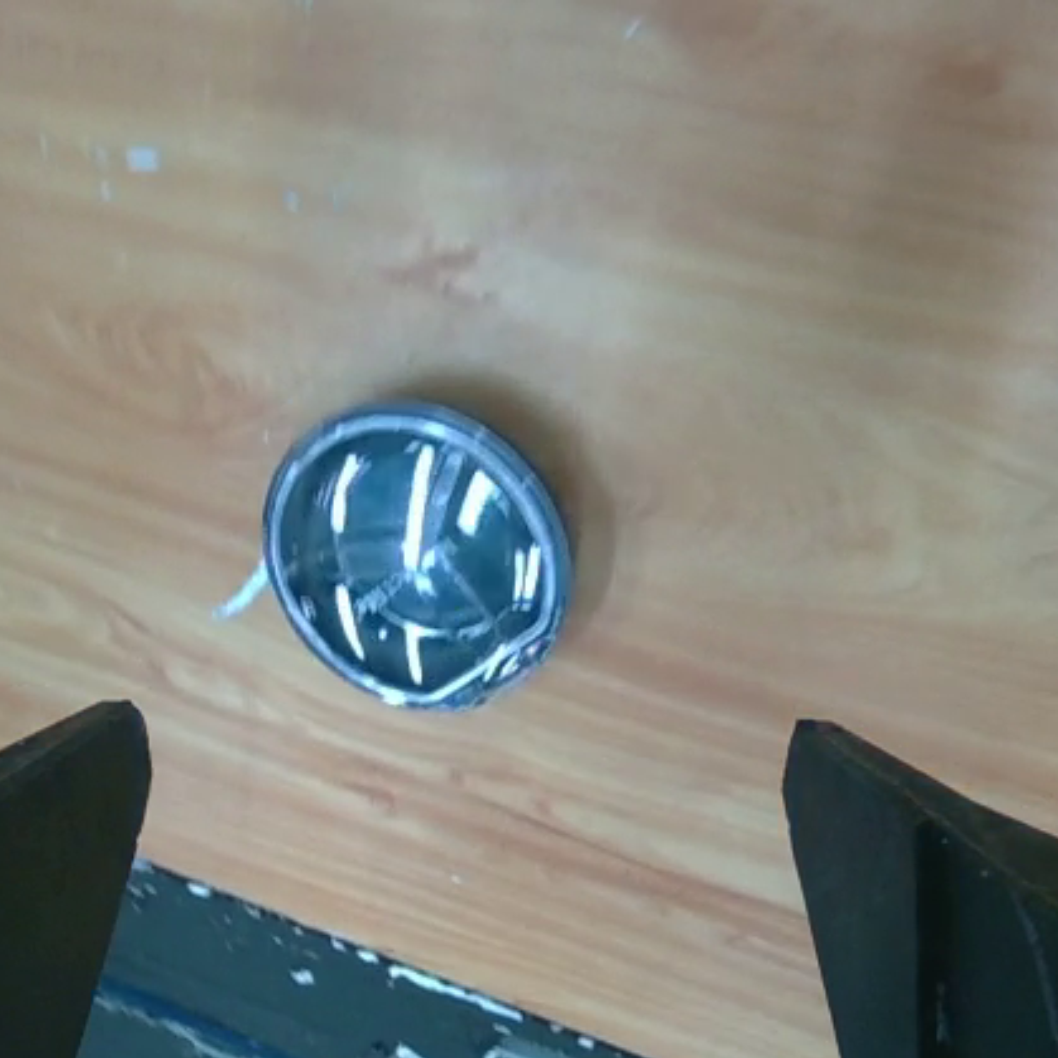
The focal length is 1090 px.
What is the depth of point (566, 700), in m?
0.272
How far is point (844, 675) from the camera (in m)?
0.246
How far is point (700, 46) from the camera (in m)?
0.202
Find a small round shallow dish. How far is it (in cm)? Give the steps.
Location: (415, 531)
Edges: (346, 411), (488, 696)
Size in pixels = √((488 − 346)² + (696 − 411)²) = 318 px
Physical size ≈ 7.3 cm
Depth = focal length × physical size / size in pixels = 1090 × 7.3 / 318 = 25.0 cm
